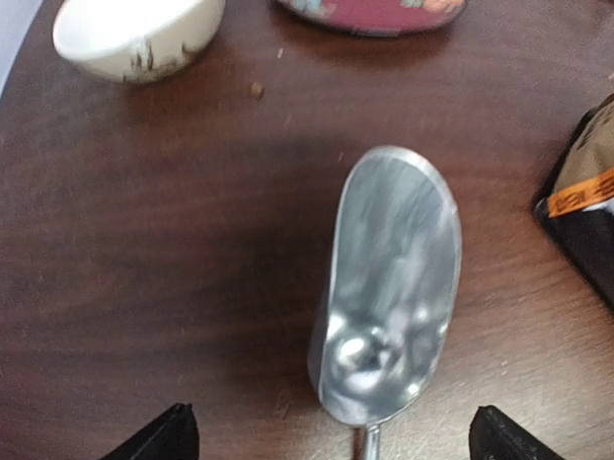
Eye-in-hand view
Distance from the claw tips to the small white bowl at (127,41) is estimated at 7.8 inches.
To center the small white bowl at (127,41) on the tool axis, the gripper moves 4.2 inches left and 5.2 inches up.
